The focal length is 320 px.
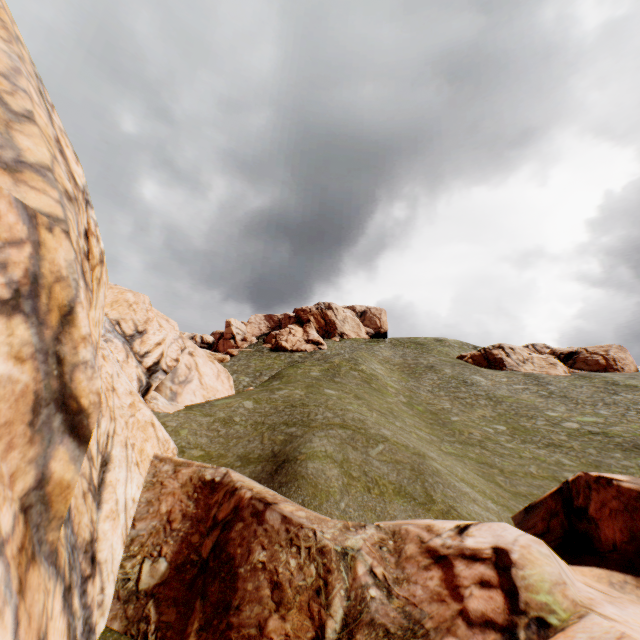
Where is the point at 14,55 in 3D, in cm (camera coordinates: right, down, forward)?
(-505, -437, 529)

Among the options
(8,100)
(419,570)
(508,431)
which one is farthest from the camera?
(508,431)

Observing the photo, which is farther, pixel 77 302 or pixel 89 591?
pixel 89 591

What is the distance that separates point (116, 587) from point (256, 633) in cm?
438

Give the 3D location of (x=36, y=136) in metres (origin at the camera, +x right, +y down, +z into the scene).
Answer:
(-4.40, -2.85, 4.97)

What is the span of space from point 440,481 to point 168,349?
17.9 m

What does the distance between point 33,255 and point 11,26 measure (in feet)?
16.3

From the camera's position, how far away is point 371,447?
47.4 ft

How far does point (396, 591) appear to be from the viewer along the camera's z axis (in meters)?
6.65

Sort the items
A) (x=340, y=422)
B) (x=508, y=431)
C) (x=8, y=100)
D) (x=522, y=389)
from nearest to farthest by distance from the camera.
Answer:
(x=8, y=100)
(x=340, y=422)
(x=508, y=431)
(x=522, y=389)

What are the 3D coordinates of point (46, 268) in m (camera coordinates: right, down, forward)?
(-3.65, -0.69, 4.27)

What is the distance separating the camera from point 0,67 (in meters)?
4.91

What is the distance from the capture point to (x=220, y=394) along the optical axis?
1097 inches

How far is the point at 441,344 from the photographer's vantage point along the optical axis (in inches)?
3022

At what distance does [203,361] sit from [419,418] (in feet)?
61.9

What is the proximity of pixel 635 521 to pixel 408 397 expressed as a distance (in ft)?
77.7

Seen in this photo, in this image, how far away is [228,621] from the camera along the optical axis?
21.8ft

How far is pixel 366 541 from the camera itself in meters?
7.82

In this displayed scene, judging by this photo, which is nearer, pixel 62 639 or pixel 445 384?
pixel 62 639

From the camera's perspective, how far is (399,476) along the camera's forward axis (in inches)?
494

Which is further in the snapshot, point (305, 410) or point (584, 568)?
point (305, 410)

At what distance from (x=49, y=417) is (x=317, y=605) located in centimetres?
623

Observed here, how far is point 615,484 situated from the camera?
9359 millimetres
